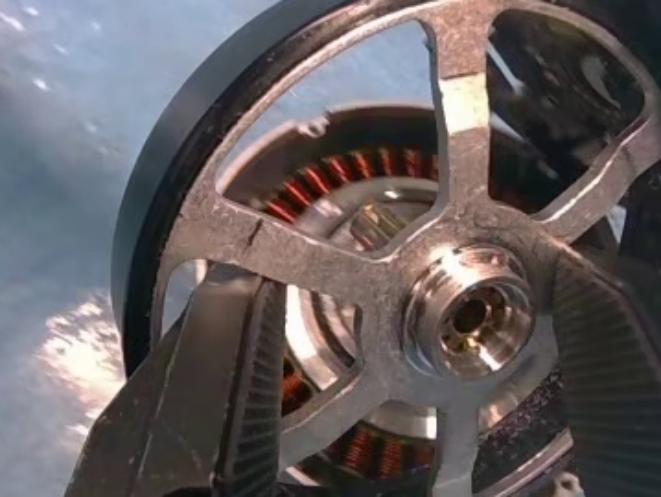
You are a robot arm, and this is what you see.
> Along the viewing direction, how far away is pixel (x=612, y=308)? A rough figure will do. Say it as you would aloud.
seventy-six millimetres
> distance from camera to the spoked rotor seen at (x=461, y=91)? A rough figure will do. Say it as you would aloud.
eighty-five millimetres
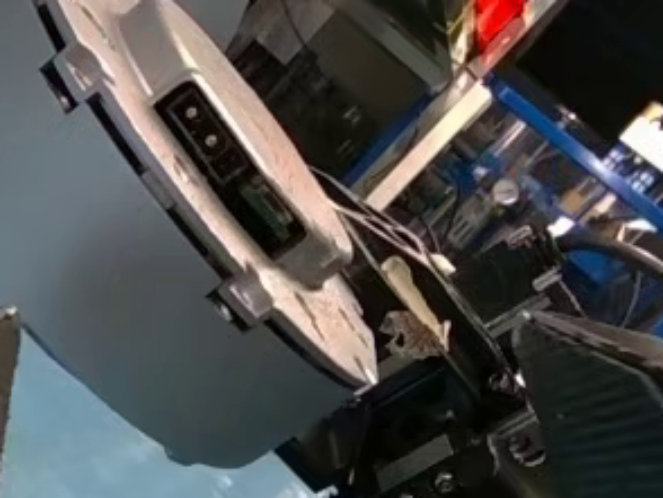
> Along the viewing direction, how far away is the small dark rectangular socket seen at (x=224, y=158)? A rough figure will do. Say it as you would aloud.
one hundred eighteen millimetres
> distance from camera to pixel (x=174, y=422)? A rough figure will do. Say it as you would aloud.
one hundred twelve millimetres
